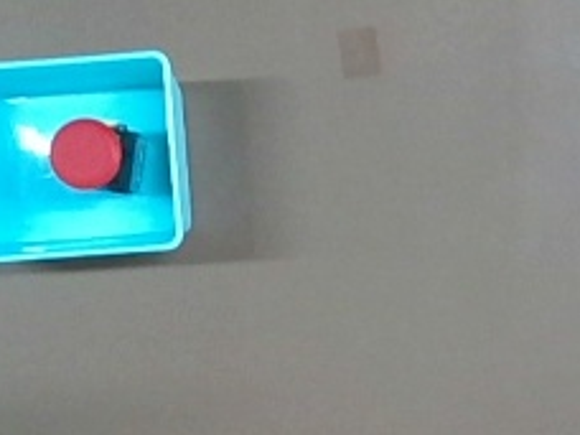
Width-wise, the red cap at (85,153) comes in at 3.7 centimetres.
The image puts the red cap at (85,153) at a depth of 52.6 centimetres.
